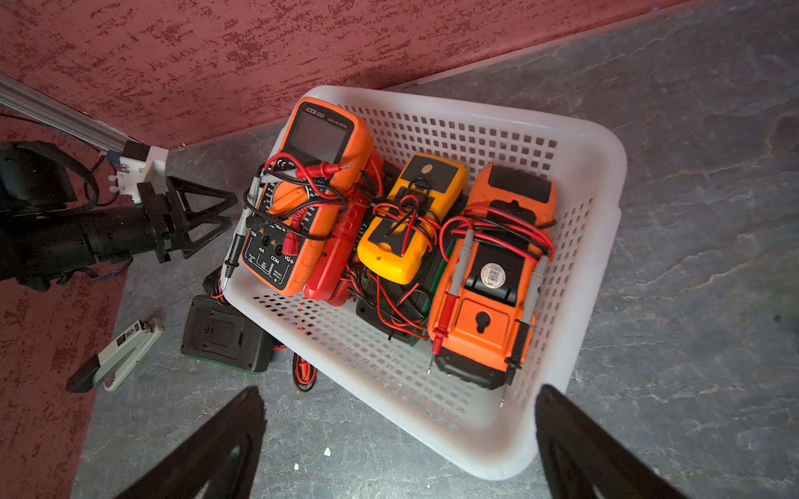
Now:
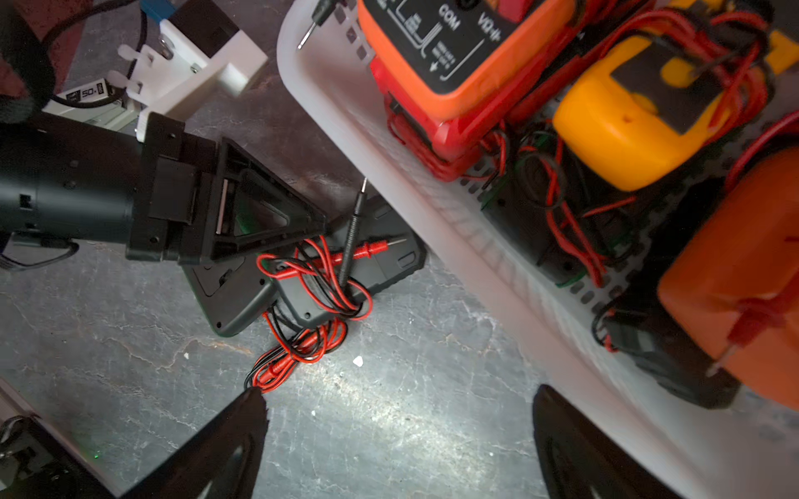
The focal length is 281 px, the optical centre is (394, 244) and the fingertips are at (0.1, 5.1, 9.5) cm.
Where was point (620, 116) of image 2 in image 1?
[375, 257]
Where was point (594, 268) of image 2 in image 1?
[414, 329]
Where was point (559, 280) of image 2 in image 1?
[406, 341]
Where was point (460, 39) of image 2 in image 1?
[281, 266]
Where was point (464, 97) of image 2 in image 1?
[291, 287]
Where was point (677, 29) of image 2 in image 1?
[391, 209]
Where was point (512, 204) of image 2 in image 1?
[367, 309]
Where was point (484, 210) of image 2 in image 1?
[358, 315]
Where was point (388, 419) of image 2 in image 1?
[356, 490]
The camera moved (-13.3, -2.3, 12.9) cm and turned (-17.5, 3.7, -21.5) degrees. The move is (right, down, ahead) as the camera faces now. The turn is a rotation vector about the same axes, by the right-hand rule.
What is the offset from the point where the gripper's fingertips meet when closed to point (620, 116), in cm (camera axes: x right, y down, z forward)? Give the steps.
Match in image 1: (375, 257)
Lens distortion: small
Without the rotation = (375, 257) rotated by (17.5, -3.7, 21.5) degrees = (369, 159)
Disparity in x = 369 - 620 = -251 px
Pixels from centre = 369 - 394 = -25 px
Depth = (focal length * move right - pixels from centre * move ahead) / disparity = (281 * (-13.3) - (-25) * 12.9) / (-251) = (-3737.3 - (-322.5)) / (-251) = -3414.8 / (-251) = 13.6 cm
Right of the camera ~ 11.0 cm
Down from the camera ~ -5.8 cm
Offset = (right, down, depth) - fingertips = (11.0, -5.8, 13.6) - (0.1, 5.1, 9.5) = (10.9, -10.9, 4.1) cm
If I closed now, would that point be between the fingertips? no
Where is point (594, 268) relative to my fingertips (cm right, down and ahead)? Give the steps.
Match in image 1: (414, 329)
Lens distortion: small
Without the rotation = (414, 329) rotated by (17.5, -3.7, 21.5) degrees = (380, 241)
Disparity in x = 380 - 594 = -214 px
Pixels from centre = 380 - 394 = -14 px
Depth = (focal length * move right - pixels from centre * move ahead) / disparity = (281 * (-13.3) - (-14) * 12.9) / (-214) = (-3737.3 - (-180.6)) / (-214) = -3556.7 / (-214) = 16.6 cm
Right of the camera = (x - centre x) * depth / focal length = (594 - 394) * 16.6 / 281 = 11.8 cm
Down from the camera = (y - centre y) * depth / focal length = (268 - 244) * 16.6 / 281 = 1.4 cm
Offset = (right, down, depth) - fingertips = (11.8, 1.4, 16.6) - (0.1, 5.1, 9.5) = (11.7, -3.7, 7.1) cm
If I closed now, would that point be between the fingertips? no
